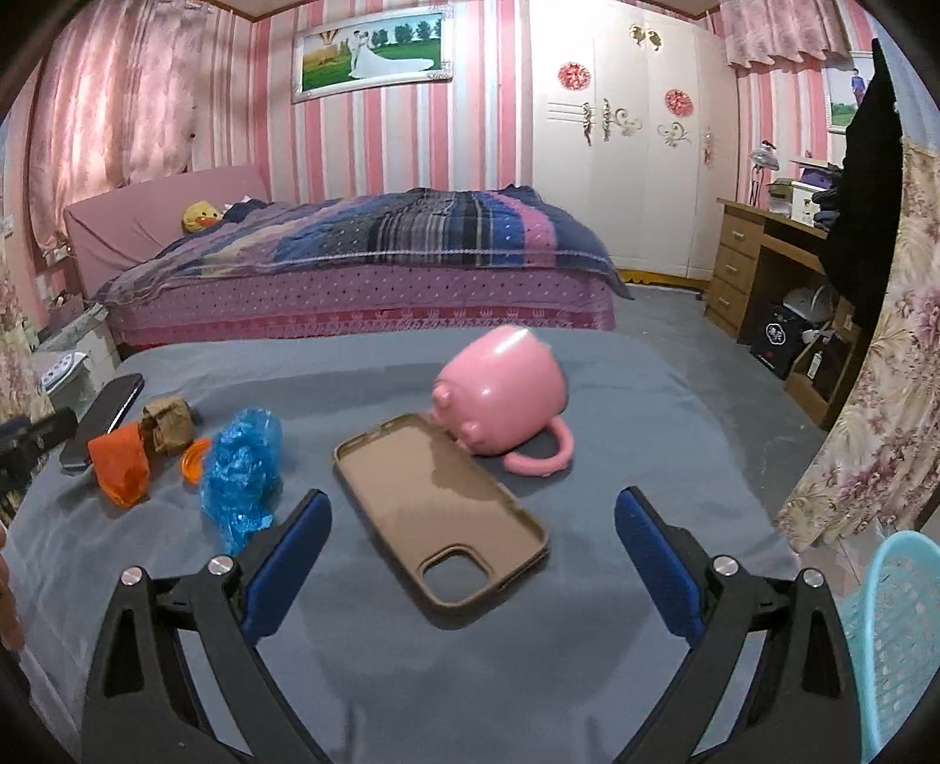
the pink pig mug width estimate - 4.1 inches
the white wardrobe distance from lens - 75.0 inches
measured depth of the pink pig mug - 8.7 inches
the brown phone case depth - 8.4 inches
